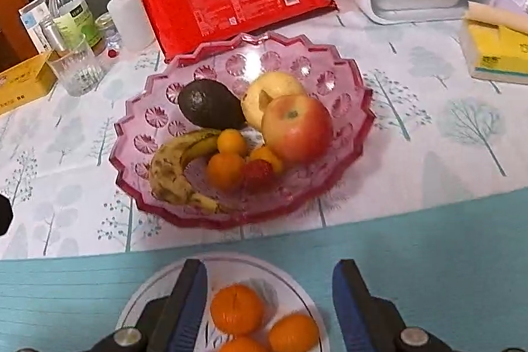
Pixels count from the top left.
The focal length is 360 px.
Is the apple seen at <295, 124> less than 14 cm wide from edge to edge?
(a) Yes (b) No
Answer: a
As the image shows it, is the apple left or right of the pink tray seen at <152, 119>?
(a) left (b) right
Answer: b
